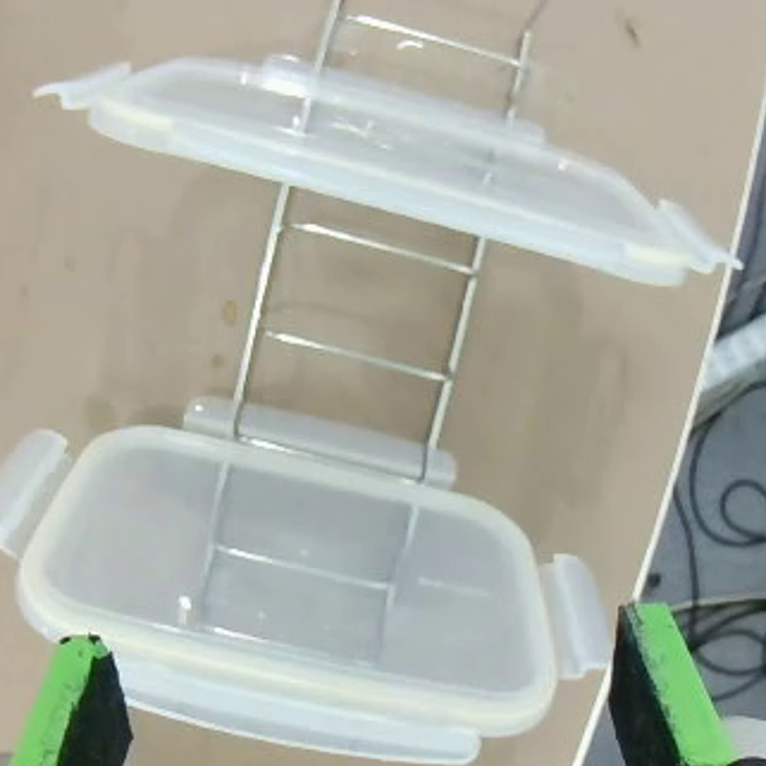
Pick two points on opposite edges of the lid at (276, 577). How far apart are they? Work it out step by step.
Physical size ≈ 18.4 cm
Opposite edges: (39, 524), (549, 639)
Size in pixels = √((549 − 39)² + (639 − 524)²) = 523 px
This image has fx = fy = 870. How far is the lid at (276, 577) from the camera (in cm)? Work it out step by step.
Depth = focal length × physical size / size in pixels = 870 × 18.4 / 523 = 30.6 cm
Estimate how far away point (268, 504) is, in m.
0.346
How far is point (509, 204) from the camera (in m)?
0.225
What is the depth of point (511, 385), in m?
0.397
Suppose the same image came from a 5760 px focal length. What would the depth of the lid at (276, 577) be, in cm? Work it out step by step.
Depth = focal length × physical size / size in pixels = 5760 × 18.4 / 523 = 202.6 cm
